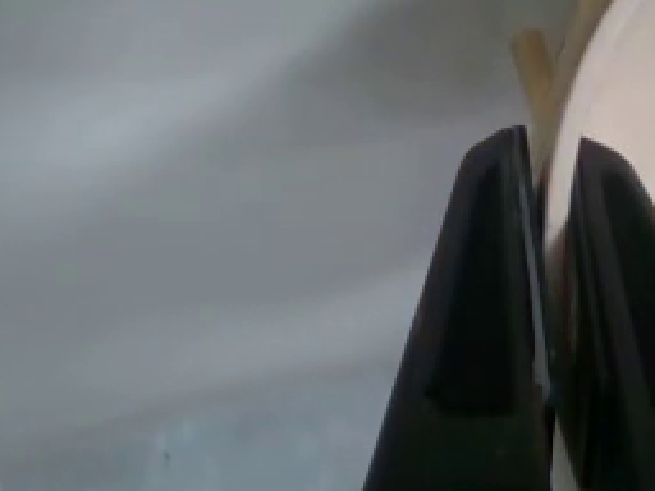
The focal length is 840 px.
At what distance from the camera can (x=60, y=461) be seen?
2.402 ft

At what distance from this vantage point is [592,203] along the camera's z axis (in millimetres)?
96

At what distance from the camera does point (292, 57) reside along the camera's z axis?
23.2 cm

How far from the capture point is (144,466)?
722 millimetres

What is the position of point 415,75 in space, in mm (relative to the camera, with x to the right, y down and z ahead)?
(27, -52, 254)

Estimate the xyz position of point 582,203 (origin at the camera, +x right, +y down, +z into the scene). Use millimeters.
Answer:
(31, -5, 97)

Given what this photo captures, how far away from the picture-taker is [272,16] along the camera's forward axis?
213 mm

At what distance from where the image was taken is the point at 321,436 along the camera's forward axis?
717mm

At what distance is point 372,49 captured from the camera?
9.28 inches

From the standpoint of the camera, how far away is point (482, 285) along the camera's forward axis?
0.088m

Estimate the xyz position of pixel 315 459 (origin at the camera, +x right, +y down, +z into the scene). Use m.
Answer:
(-0.007, 0.176, 0.713)

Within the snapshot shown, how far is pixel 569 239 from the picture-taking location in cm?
9.7
